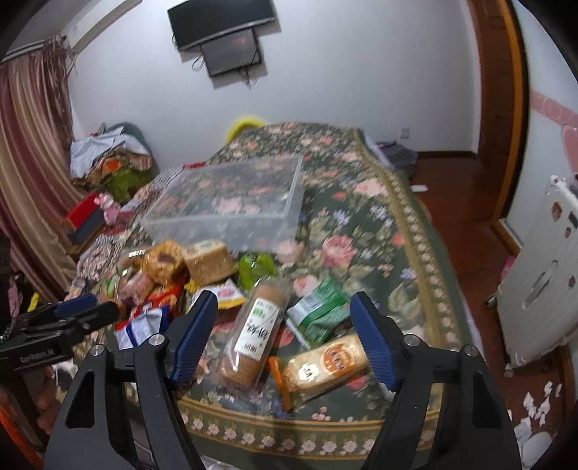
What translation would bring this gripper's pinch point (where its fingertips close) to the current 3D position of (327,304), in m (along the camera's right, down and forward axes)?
(0.042, 0.025, 0.077)

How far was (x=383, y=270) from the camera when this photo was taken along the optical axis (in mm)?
247

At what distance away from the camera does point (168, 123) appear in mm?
1468

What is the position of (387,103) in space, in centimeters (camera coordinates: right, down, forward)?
(80.5, -105.1, 135.8)

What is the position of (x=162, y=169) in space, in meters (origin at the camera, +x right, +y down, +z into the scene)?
(-1.091, -0.641, 1.737)

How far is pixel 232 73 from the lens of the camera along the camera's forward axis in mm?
1247

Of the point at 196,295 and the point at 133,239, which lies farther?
the point at 133,239

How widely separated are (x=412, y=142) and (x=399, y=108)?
0.332 meters

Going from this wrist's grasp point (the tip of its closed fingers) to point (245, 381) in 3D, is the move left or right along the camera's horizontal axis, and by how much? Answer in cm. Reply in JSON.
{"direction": "left", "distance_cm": 3.3}

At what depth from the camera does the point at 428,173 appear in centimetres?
144.5

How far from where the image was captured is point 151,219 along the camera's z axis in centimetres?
33.5

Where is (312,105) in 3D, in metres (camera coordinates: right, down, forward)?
(0.218, -0.991, 1.420)

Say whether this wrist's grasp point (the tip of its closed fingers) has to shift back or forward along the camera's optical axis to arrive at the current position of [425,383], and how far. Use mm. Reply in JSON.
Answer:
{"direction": "back", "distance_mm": 81}

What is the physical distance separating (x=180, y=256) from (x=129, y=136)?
174.0 centimetres

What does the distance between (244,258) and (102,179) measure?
67.32 inches

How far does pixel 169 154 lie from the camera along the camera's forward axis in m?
1.650

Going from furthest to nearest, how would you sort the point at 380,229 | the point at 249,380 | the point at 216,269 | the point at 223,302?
the point at 380,229
the point at 216,269
the point at 223,302
the point at 249,380

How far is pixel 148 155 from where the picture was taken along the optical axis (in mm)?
1485

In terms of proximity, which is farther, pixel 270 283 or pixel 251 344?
pixel 270 283

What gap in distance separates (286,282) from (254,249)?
8.3cm

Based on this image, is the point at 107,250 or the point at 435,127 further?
the point at 435,127

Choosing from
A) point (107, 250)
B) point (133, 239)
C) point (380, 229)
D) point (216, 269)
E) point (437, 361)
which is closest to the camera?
point (437, 361)

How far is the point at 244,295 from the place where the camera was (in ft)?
0.864

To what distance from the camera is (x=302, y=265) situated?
286mm

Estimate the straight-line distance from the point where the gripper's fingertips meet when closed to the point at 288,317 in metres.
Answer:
0.109

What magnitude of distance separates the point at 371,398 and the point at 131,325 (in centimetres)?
23.9

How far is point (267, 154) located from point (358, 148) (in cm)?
29.4
